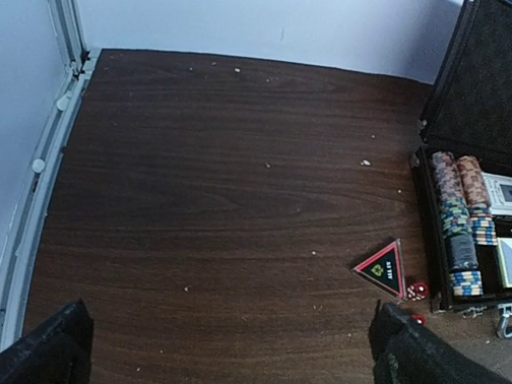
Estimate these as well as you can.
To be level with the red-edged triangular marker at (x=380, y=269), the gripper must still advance 17.5 centimeters.
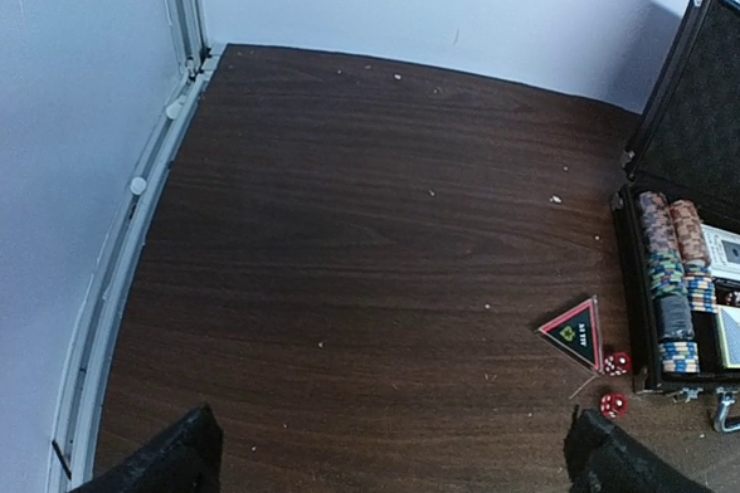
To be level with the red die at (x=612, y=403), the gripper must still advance 13.2 centimeters.
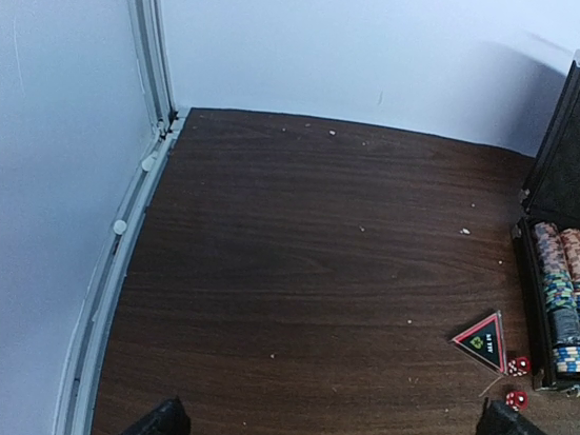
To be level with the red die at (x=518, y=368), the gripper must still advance 15.8 centimeters.
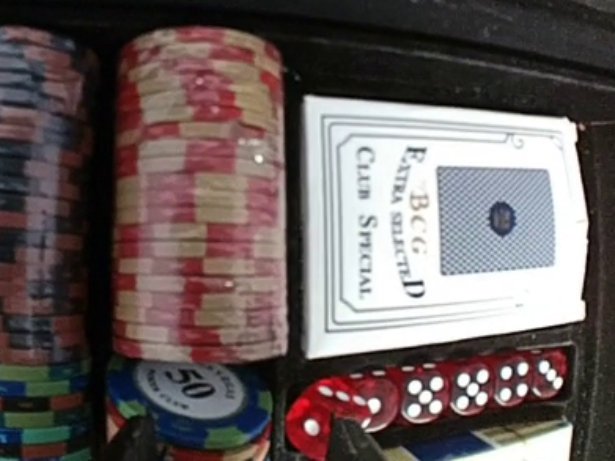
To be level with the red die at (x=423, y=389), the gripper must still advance 3.2 centimeters.
